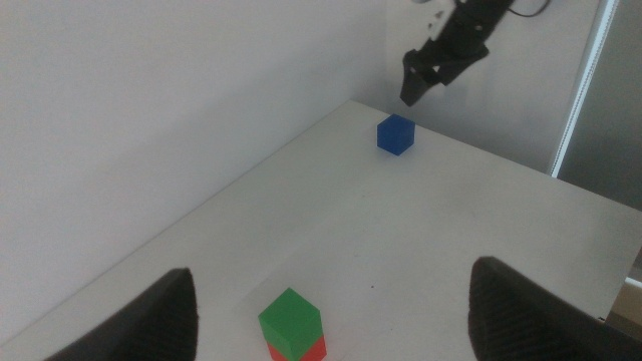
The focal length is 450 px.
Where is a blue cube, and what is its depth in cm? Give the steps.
Pixel: (395, 129)
Opposite edges: (377, 125), (413, 142)
Span in pixels = sqrt((413 - 377)^2 + (142 - 125)^2) = 40 px
Physical span: about 7.5 cm
Depth = focal length * physical span / span in pixels = 450 * 7.5 / 40 = 84.4 cm
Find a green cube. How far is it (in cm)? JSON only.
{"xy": [291, 317], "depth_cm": 50.6}
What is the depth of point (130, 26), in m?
0.602
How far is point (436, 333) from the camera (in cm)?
59.3
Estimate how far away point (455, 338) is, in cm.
58.5
